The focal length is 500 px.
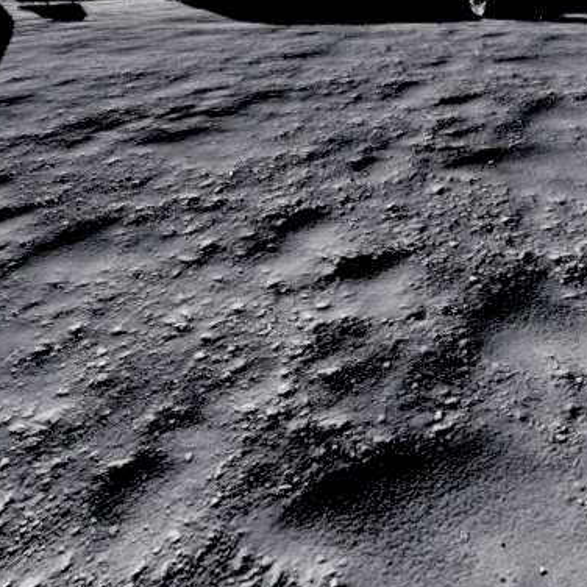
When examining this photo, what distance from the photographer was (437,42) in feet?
31.7

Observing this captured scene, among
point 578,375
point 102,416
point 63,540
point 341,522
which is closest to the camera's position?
point 341,522

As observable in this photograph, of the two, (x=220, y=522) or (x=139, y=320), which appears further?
(x=139, y=320)

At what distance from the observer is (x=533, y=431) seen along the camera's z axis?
2.62 m

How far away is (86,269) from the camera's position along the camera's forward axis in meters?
4.71

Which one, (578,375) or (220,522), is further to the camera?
(578,375)

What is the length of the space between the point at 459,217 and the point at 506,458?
8.34 feet

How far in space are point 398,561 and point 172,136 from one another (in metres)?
6.27

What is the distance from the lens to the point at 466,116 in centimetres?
638

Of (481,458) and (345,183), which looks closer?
(481,458)

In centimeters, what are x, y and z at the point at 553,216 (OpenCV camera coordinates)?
(236, -70, 427)

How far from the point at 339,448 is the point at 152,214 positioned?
3520mm

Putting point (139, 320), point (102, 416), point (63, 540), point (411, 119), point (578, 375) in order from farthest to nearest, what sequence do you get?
point (411, 119), point (139, 320), point (102, 416), point (578, 375), point (63, 540)

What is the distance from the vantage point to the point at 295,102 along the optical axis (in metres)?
7.63

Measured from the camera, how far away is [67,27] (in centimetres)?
1418

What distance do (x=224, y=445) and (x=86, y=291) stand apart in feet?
7.14

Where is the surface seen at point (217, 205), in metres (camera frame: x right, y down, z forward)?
(-0.75, -0.91, 5.34)

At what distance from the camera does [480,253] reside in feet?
13.1

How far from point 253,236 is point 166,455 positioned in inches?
91.5

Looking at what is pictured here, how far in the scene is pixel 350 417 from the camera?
2.93 meters

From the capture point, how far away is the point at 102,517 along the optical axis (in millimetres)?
2730

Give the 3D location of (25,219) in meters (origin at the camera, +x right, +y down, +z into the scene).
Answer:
(-2.76, -0.77, 5.68)

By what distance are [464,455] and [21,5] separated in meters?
24.0
